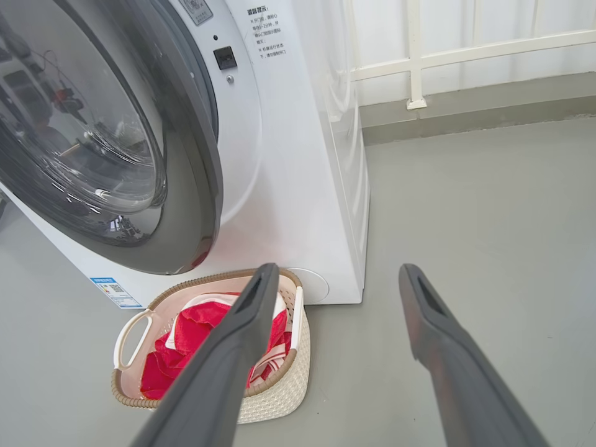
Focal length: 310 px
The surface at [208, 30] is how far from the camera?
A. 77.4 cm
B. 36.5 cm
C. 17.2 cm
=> B
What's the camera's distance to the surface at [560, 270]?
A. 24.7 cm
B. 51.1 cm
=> B
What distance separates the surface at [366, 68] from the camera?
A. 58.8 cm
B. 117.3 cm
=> B
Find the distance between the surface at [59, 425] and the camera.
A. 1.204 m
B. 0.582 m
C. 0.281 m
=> B
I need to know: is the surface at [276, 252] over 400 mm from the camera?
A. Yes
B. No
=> A
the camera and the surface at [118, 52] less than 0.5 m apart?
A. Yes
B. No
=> A
